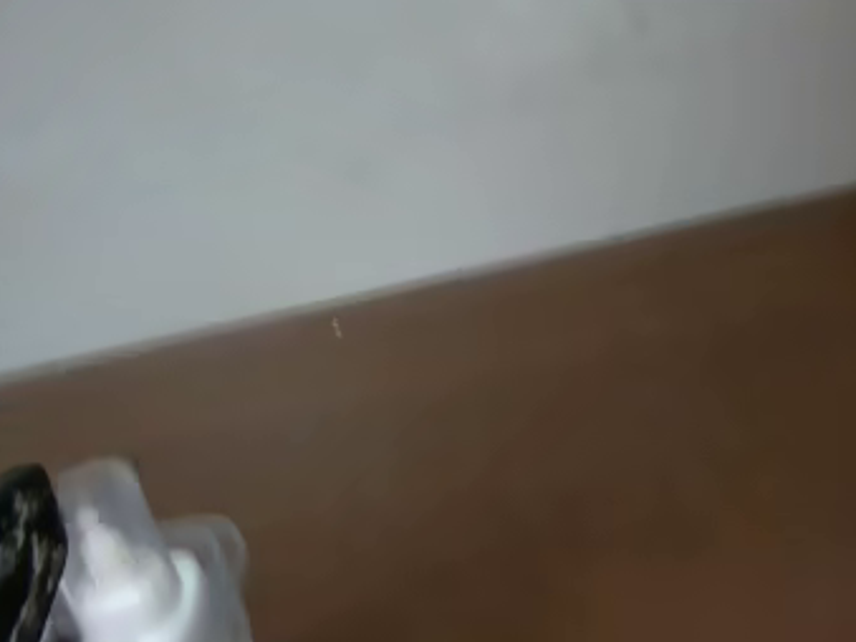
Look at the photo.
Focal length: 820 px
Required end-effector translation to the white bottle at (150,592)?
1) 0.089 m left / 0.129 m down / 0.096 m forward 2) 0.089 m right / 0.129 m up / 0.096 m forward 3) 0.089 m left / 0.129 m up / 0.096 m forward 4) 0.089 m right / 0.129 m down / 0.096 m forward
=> 1
